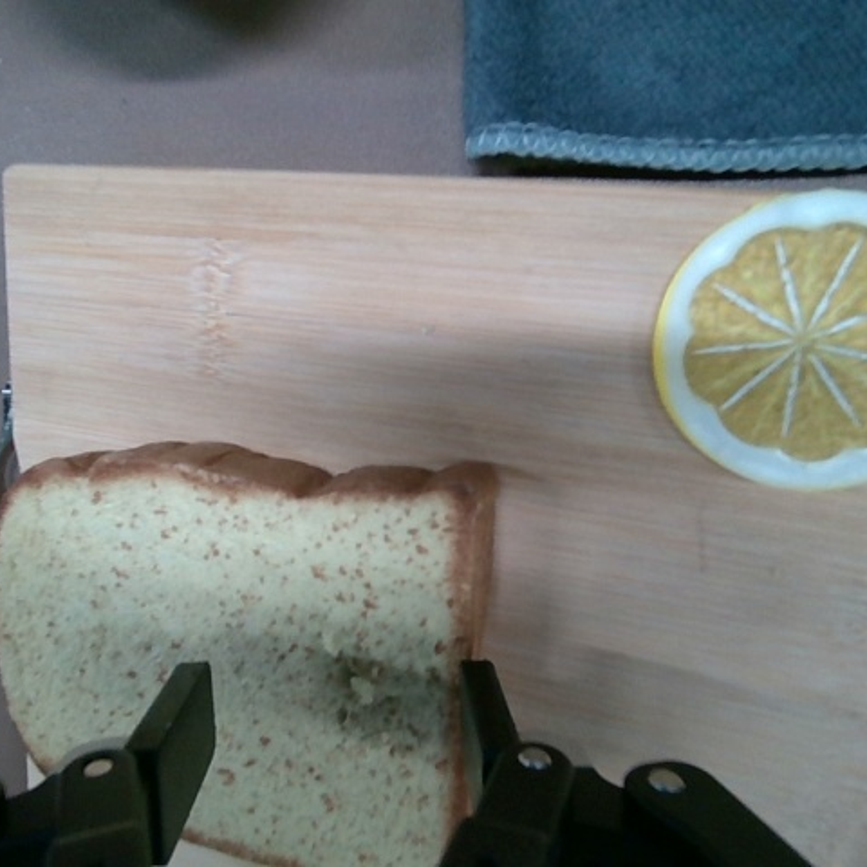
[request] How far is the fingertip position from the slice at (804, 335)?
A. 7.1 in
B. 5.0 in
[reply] B
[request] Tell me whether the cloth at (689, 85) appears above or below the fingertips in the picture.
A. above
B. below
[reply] A
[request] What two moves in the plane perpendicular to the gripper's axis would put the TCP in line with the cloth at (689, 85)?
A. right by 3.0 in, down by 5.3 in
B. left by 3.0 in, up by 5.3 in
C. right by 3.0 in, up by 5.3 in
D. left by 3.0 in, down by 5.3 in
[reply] C
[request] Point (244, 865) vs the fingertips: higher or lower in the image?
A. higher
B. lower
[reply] B
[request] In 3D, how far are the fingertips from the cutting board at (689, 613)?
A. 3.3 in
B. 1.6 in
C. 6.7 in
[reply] A
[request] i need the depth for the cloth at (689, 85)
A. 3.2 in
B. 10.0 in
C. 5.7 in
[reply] C
